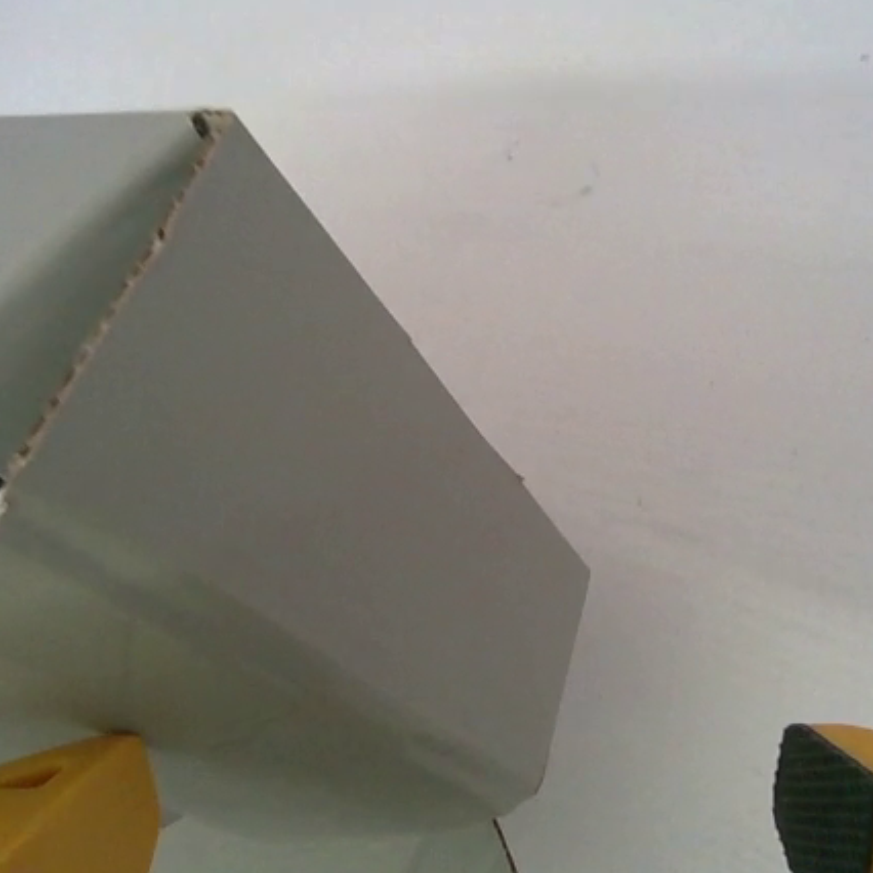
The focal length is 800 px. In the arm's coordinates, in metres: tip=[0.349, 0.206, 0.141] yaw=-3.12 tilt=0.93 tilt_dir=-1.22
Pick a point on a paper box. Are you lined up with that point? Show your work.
Paper box: at (253, 552)
Going straight down, the gripper lands at: (682, 792)
Gap right in the picture ≈ -0.012 m
Gap up in the picture ≈ 0.020 m
Picture right, in the arm's axes = (cos(yaw), sin(yaw)) = (cos(-3.12), sin(-3.12)) = (-1.000, -0.022)
Picture up, in the arm's axes = (-sin(yaw), cos(yaw)) = (0.022, -1.000)
Move = gap right · picture right + gap up · picture up = -0.012 · (-1.000, -0.022) + 0.020 · (0.022, -1.000) = (0.012, -0.020) m
Goal = tip + move = (0.349, 0.206) + (0.012, -0.020) = (0.361, 0.186) m
Length of the move = √(0.012² + (-0.020)²) = 0.023 m
Lined up (within 0.02 m)? 0.023 ≥ 0.02, so no
